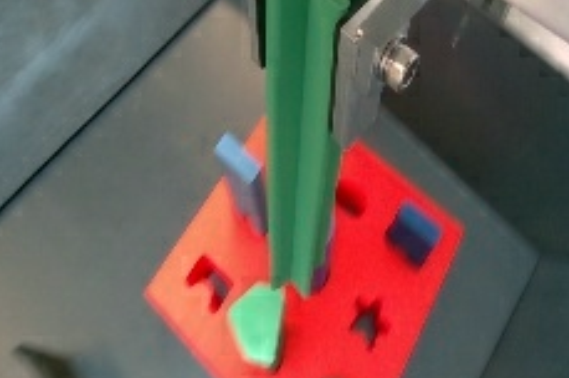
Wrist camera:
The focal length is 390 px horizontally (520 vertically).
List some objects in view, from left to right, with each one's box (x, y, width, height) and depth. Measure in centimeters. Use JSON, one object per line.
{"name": "blue block", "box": [214, 132, 54, 102], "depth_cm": 31.1}
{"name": "green pentagon block", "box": [229, 284, 54, 84], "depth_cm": 27.2}
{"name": "blue block", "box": [388, 204, 54, 62], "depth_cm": 35.1}

